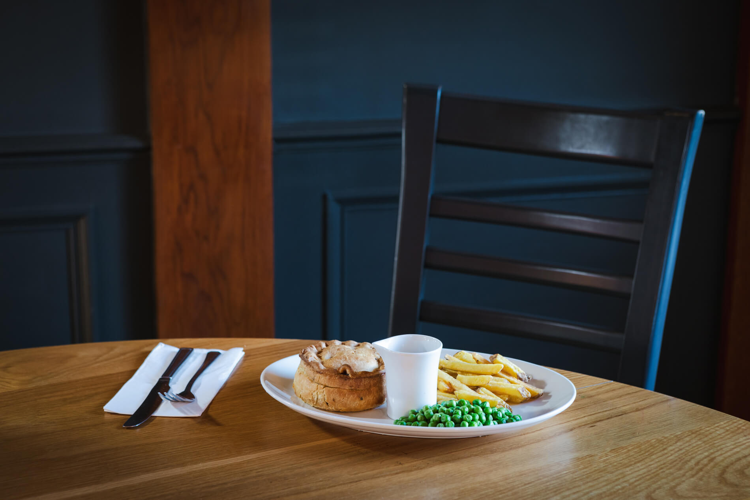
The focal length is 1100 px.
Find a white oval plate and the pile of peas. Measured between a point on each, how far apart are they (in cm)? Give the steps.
White oval plate: pixel (386, 425), depth ≈ 106.8 cm
Pile of peas: pixel (457, 414), depth ≈ 107.5 cm
Gap in the image plane ≈ 7.1 cm
Depth gap = 107.5 - 106.8 = 0.7 cm
Straight-line distance = sqrt(gap in the image plane^2 + depth gap^2) = sqrt(7.1^2 + 0.7^2) = 7.1 cm
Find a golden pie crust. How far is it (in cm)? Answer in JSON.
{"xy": [340, 376], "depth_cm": 111.7}
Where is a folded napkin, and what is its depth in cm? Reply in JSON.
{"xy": [179, 381], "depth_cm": 125.0}
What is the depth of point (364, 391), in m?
1.127
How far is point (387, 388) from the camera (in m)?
1.109
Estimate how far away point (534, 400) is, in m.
1.160
